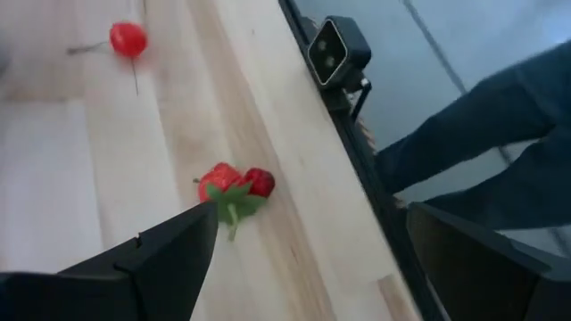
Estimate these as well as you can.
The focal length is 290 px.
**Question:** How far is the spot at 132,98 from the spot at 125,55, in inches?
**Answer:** ~1.6 inches

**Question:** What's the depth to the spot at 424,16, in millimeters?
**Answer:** ~1373 millimeters

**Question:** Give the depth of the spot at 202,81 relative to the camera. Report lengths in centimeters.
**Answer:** ~23.5 centimeters

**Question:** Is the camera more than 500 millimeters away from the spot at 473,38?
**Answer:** yes

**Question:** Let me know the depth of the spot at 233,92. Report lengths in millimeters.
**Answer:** ~241 millimeters

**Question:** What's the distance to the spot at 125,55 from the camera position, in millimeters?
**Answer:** ~222 millimeters

